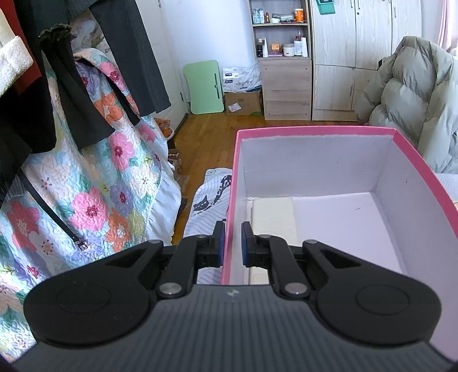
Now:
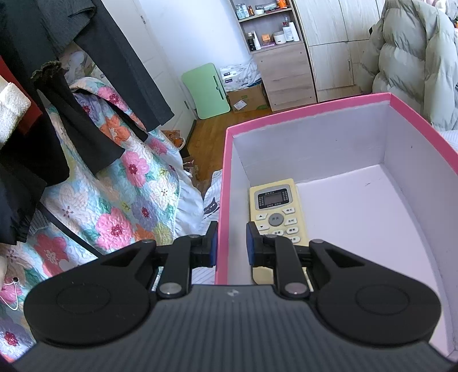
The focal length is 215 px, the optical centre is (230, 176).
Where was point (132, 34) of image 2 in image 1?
[146, 15]
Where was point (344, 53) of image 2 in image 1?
[348, 78]
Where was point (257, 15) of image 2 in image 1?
[272, 23]
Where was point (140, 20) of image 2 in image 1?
[157, 3]
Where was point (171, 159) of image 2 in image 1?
[157, 148]
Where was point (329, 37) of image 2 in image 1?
[337, 60]
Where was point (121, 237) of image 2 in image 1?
[95, 219]
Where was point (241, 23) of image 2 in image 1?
[254, 28]
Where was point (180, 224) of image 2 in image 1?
[155, 215]
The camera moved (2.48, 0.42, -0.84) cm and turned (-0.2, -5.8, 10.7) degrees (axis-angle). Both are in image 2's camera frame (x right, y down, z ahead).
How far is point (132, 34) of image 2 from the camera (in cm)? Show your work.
Same point in image 1: (146, 15)
Lens distortion: too large to triangulate
Depth by eye ≈ 140.8 cm
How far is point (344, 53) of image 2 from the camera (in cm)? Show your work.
Same point in image 1: (348, 78)
Lens distortion: too large to triangulate
Depth by eye ≈ 141.0 cm
